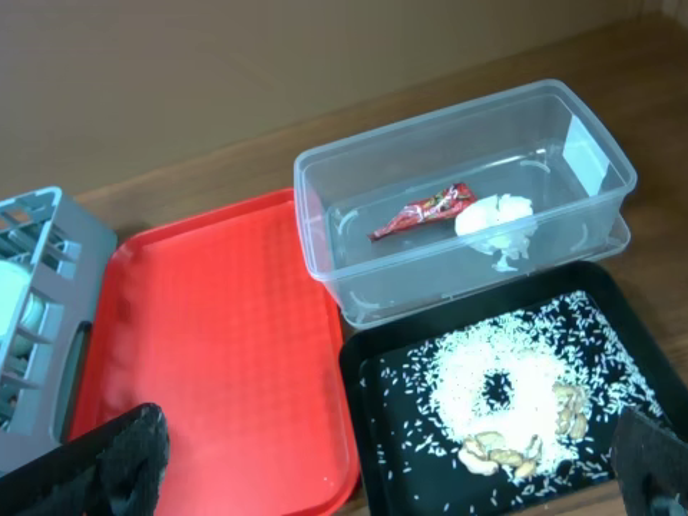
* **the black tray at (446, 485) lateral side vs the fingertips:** right
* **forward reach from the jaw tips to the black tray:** 20.5 cm
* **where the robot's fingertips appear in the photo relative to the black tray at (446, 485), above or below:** above
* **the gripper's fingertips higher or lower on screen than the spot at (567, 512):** higher
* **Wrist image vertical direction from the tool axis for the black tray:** down
